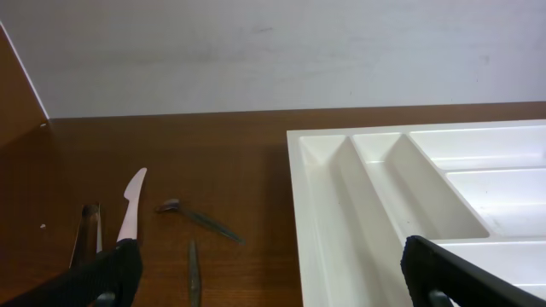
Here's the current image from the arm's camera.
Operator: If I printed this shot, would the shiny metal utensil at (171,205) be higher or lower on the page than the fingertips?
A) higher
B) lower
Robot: A
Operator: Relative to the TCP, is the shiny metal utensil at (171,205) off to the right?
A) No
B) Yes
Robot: A
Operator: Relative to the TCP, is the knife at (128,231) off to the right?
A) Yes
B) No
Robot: B
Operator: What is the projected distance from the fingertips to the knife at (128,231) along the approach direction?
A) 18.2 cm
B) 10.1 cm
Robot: A
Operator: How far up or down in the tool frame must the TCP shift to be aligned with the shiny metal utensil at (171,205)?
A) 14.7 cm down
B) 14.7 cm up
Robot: A
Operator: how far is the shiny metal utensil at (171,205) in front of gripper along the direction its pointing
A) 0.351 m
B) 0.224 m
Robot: B
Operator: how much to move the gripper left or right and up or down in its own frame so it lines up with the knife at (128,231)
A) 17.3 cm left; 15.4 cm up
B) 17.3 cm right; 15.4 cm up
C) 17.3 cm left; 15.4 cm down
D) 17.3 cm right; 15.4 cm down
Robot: C
